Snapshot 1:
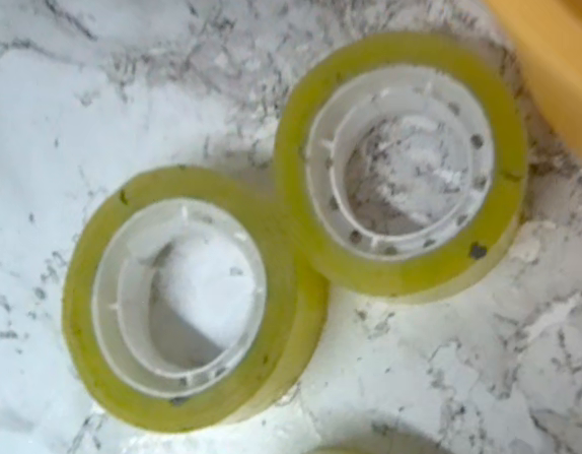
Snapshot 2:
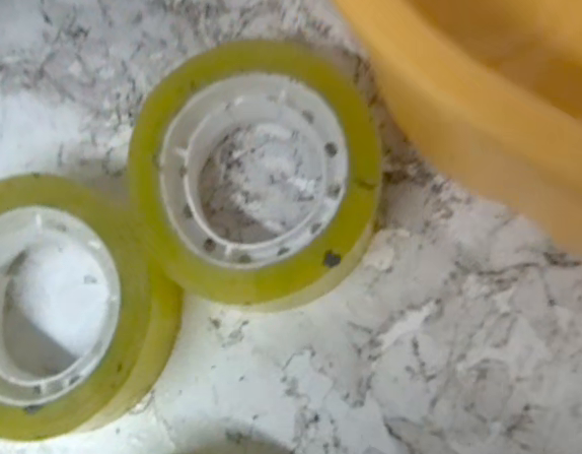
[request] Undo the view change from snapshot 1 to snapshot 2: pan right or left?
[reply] left
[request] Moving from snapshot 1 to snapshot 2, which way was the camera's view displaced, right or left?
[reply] right
